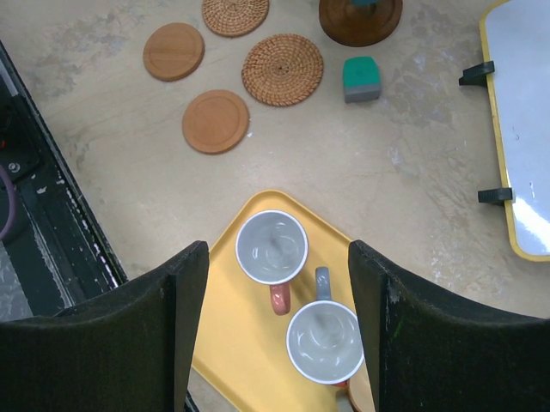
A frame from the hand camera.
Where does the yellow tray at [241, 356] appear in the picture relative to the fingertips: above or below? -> In the picture, the yellow tray at [241, 356] is below the fingertips.
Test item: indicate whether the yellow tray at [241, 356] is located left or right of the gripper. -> Left, I think.
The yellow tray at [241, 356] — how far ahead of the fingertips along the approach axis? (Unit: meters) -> 0.028 meters or so.
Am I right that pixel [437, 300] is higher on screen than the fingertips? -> No.
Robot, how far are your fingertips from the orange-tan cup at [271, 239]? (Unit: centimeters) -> Looks like 24.0 centimeters.
